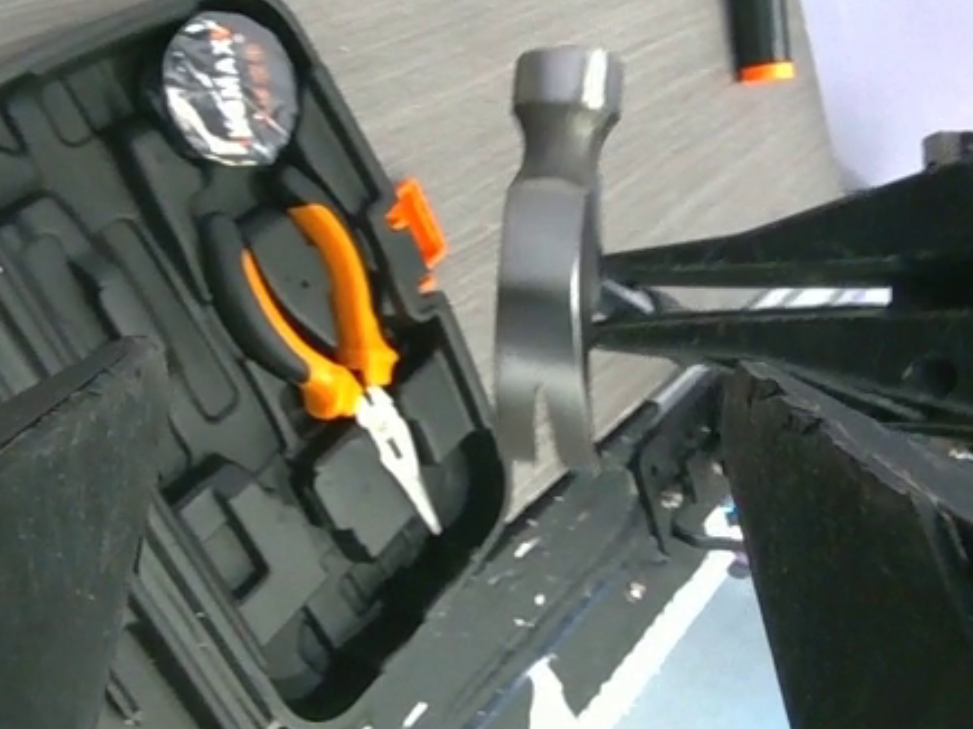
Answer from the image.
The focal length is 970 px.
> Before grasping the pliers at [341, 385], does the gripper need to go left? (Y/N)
Y
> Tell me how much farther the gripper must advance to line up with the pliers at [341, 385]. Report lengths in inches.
~4.4 inches
